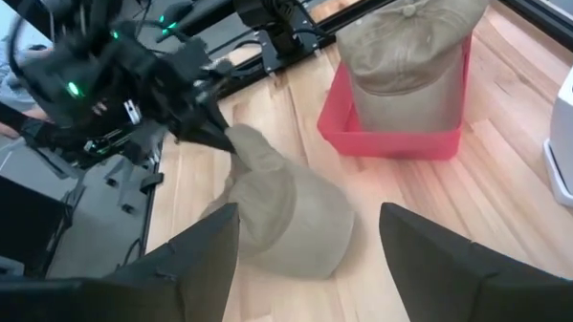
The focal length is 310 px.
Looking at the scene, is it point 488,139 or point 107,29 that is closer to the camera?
point 107,29

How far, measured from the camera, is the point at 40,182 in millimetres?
2696

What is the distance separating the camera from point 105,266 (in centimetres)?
189.0

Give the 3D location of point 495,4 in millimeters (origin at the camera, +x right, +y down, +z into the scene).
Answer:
(356, -267, 530)

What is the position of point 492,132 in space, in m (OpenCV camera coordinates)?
(0.269, -0.037, 0.405)

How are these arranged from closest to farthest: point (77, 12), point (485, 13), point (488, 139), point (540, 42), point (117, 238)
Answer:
point (77, 12) → point (488, 139) → point (540, 42) → point (485, 13) → point (117, 238)

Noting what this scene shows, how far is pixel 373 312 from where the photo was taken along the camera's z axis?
0.35 m

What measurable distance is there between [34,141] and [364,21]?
0.78 meters

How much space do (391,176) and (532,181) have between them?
0.511 ft

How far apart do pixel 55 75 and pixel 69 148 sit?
58.3cm

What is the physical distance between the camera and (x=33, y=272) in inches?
79.01

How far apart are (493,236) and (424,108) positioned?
17.7 centimetres

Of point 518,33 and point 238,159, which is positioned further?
point 518,33

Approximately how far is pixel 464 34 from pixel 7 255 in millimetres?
2587

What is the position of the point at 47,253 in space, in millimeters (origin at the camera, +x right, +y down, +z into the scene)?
(-1699, 660, 2153)

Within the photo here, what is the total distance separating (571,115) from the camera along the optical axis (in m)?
0.25

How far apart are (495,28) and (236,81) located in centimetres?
50.1

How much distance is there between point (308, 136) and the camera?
0.55 metres

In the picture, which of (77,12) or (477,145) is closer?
(77,12)

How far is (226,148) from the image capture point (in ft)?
1.30

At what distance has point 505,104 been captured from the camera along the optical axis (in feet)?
1.37

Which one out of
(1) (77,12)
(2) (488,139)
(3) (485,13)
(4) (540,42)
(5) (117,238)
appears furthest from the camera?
(5) (117,238)

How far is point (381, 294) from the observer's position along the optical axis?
1.163 feet
